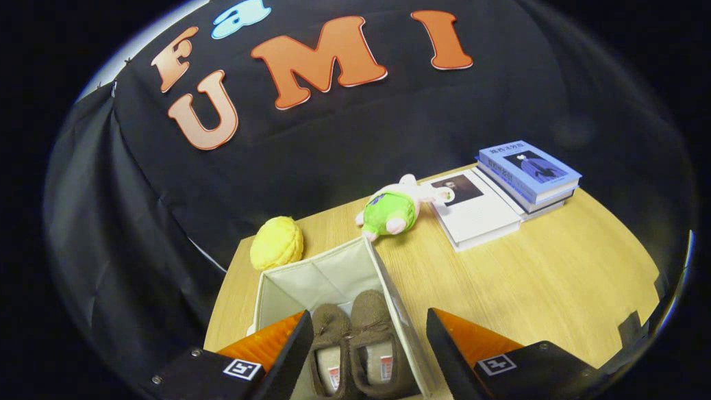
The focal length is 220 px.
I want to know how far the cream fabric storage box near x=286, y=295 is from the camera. 14.4 inches
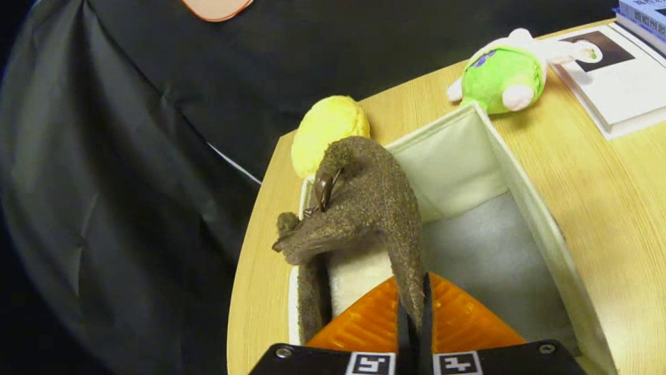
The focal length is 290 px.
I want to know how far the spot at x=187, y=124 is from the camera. 37.9 inches
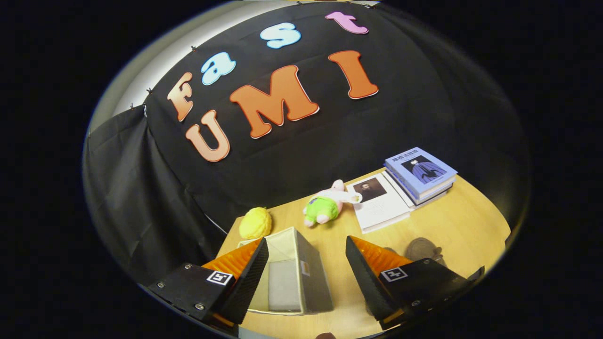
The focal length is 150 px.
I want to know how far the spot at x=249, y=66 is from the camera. 21.5 inches
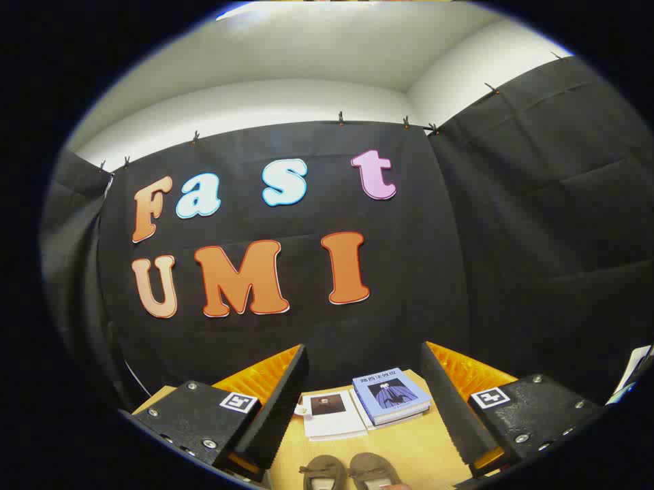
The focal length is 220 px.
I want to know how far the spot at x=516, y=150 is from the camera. 23.4 inches
